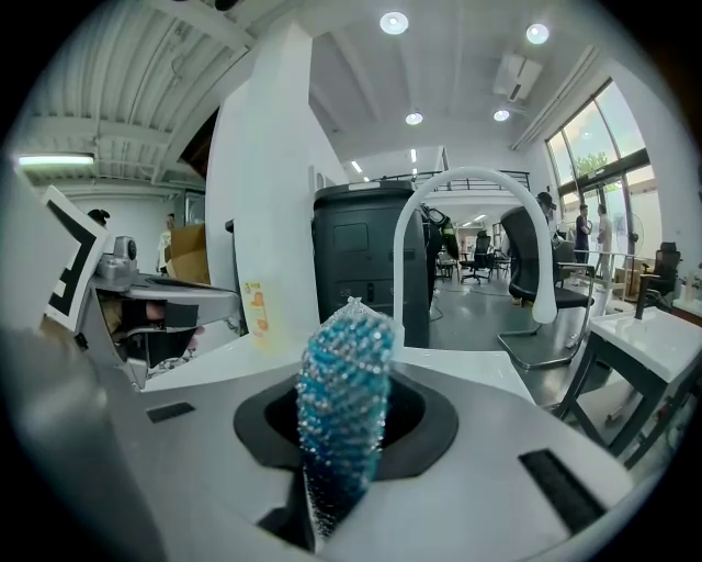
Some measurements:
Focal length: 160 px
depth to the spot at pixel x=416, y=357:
32 cm
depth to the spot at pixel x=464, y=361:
28 cm
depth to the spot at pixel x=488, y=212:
390 cm
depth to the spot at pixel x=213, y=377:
30 cm
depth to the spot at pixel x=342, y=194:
66 cm
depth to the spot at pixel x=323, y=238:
74 cm
